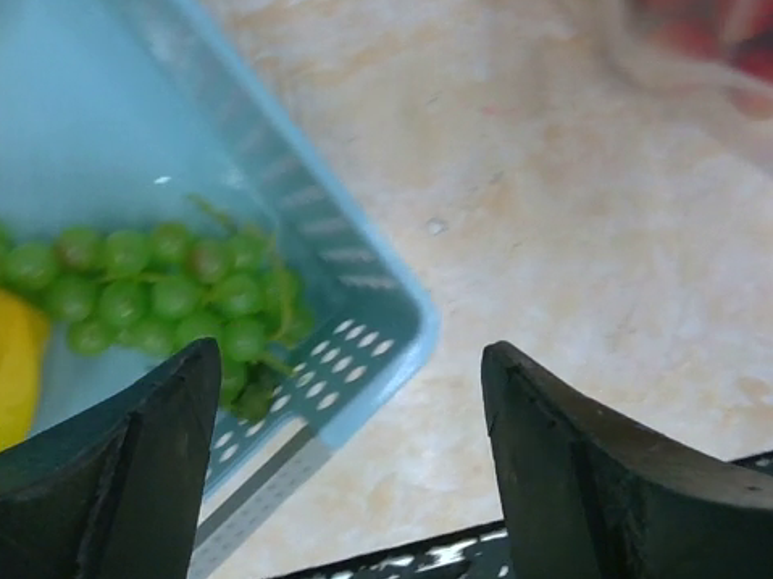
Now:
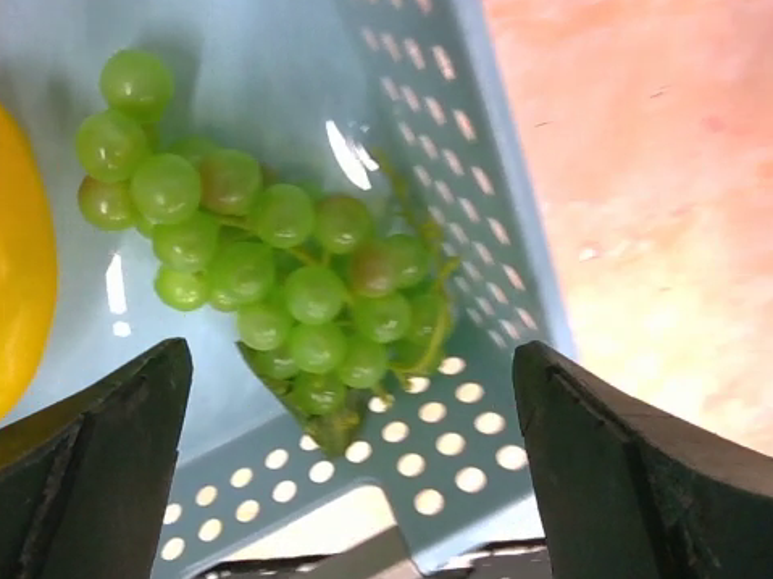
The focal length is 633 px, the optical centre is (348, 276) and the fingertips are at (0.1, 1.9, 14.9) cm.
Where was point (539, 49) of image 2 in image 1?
[329, 89]
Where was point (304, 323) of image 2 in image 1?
[176, 319]
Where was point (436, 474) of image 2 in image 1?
[333, 385]
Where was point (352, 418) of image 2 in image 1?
[271, 394]
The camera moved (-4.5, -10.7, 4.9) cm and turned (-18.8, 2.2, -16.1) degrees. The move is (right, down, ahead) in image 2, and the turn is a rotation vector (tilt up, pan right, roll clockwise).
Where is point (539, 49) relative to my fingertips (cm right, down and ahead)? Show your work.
Same point in image 1: (329, 89)
Lens distortion: small
With the camera's turn undone = (329, 89) rotated by (18.8, -2.2, 16.1) degrees = (394, -170)
Shift in y = -170 - 49 = -219 px
Pixels from centre = -170 - 276 = -446 px
Depth = (focal length * move down - pixels from centre * move ahead) / shift = (633 * (-10.7) - (-446) * 4.9) / (-219) = (-6773.1 - (-2185.4)) / (-219) = -4587.7 / (-219) = 20.9 cm
Right of the camera = (x - centre x) * depth / focal length = (539 - 348) * 20.9 / 633 = 6.3 cm
Down from the camera = (y - centre y) * depth / focal length = (49 - 276) * 20.9 / 633 = -7.5 cm
From the fingertips = (right, down, depth) - fingertips = (6.3, -7.5, 20.9) - (0.1, 1.9, 14.9) = (6.2, -9.4, 6.0) cm
If I closed now, would that point be between the fingertips? no
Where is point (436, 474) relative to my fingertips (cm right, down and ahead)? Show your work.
Same point in image 1: (333, 385)
Lens distortion: small
With the camera's turn undone = (333, 385) rotated by (18.8, -2.2, 16.1) degrees = (308, 166)
Shift in y = 166 - 474 = -308 px
Pixels from centre = 166 - 276 = -110 px
Depth = (focal length * move down - pixels from centre * move ahead) / shift = (633 * (-10.7) - (-110) * 4.9) / (-308) = (-6773.1 - (-539)) / (-308) = -6234.1 / (-308) = 20.2 cm
Right of the camera = (x - centre x) * depth / focal length = (436 - 348) * 20.2 / 633 = 2.8 cm
Down from the camera = (y - centre y) * depth / focal length = (474 - 276) * 20.2 / 633 = 6.3 cm
From the fingertips = (right, down, depth) - fingertips = (2.8, 6.3, 20.2) - (0.1, 1.9, 14.9) = (2.7, 4.4, 5.3) cm
If I closed now, would that point be between the fingertips? no
